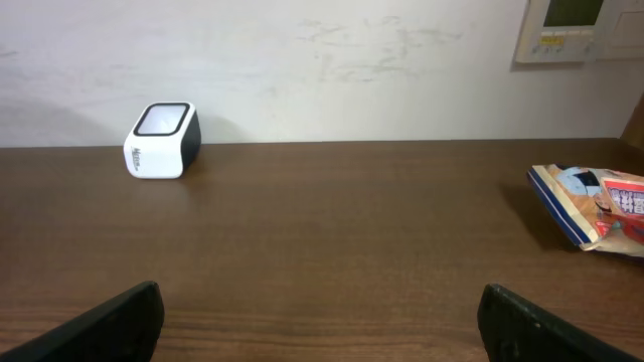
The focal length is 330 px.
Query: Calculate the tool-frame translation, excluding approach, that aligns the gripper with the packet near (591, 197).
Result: 29.1cm to the right, then 9.0cm down
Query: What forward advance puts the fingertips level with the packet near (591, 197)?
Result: 23.8cm
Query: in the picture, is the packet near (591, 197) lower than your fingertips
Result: no
